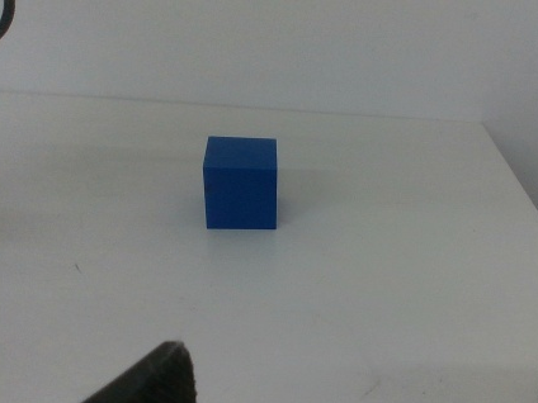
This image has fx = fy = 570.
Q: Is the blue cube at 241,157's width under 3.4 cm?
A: No
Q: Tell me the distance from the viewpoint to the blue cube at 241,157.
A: 42.1 cm
